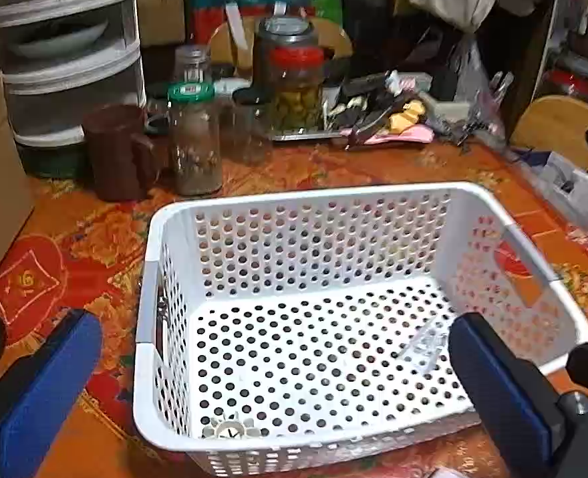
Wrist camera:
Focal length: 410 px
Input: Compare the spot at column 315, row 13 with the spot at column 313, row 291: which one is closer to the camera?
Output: the spot at column 313, row 291
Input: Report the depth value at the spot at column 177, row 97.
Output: 47.1 cm
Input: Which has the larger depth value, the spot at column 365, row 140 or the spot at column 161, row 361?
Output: the spot at column 365, row 140
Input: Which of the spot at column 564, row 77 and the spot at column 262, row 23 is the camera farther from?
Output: the spot at column 564, row 77
